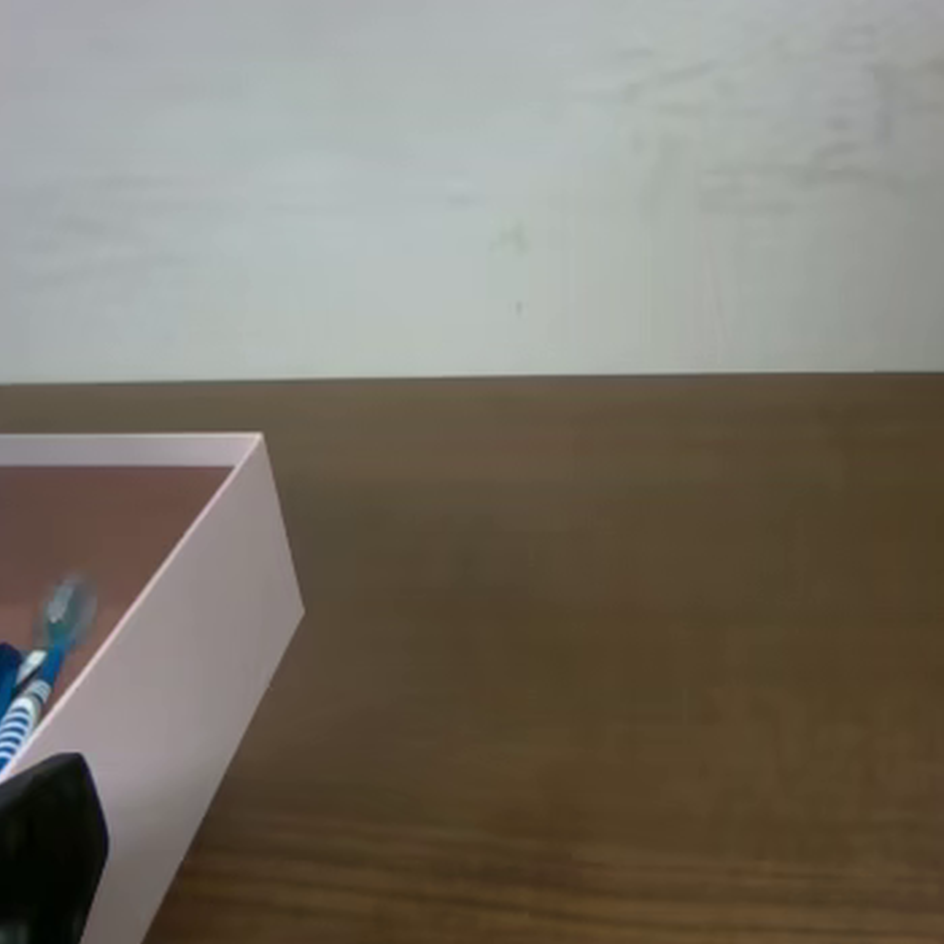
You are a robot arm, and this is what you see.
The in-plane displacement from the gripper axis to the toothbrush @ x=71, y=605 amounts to 20.5 centimetres to the left and 14.4 centimetres down.
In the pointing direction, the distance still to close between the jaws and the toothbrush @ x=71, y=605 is 26.1 centimetres.
